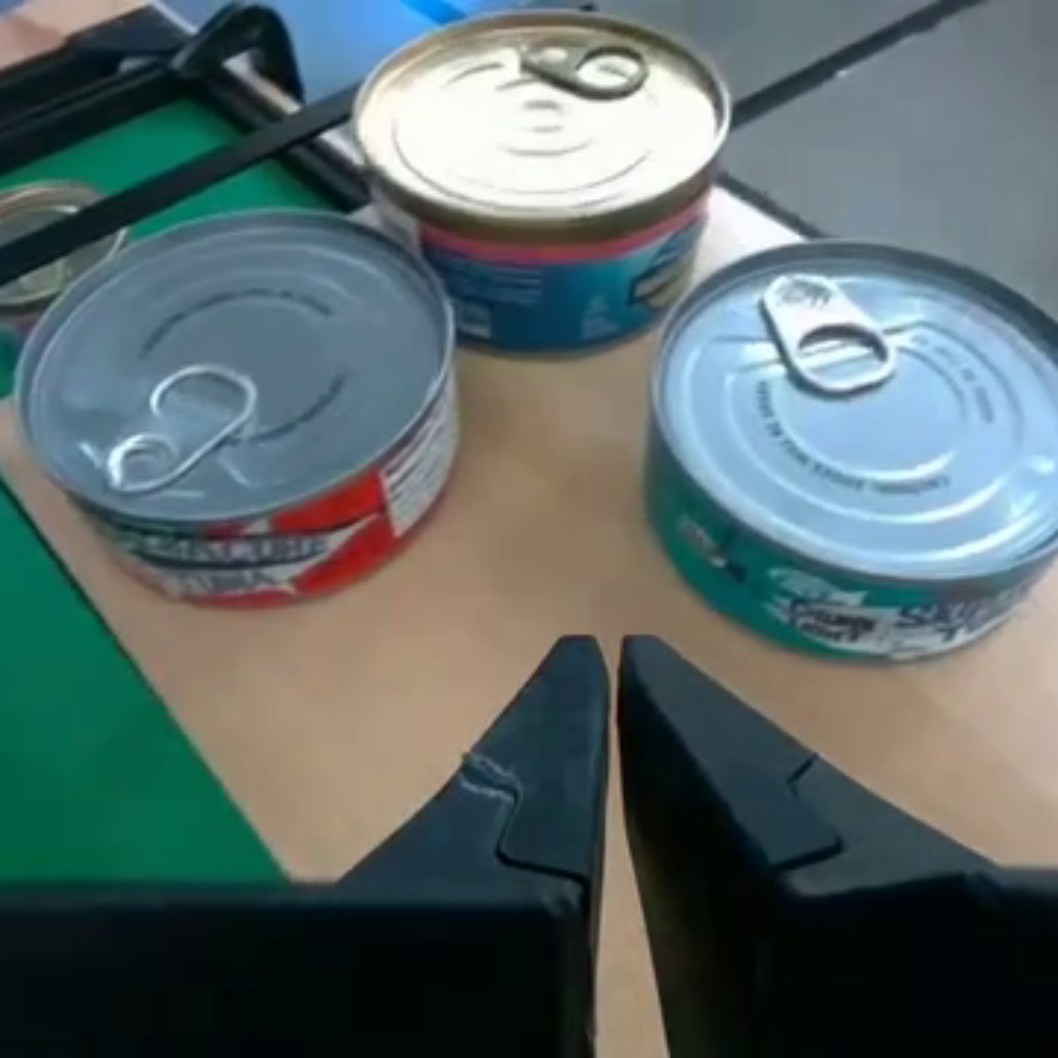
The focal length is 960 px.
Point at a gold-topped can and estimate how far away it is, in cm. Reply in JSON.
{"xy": [545, 119], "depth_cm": 21.9}
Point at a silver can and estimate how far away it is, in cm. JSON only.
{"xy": [236, 368], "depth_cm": 18.8}
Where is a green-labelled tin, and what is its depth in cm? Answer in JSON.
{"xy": [883, 451], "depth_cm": 17.2}
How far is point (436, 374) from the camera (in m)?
0.185
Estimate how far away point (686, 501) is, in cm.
17.2
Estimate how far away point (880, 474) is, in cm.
16.9
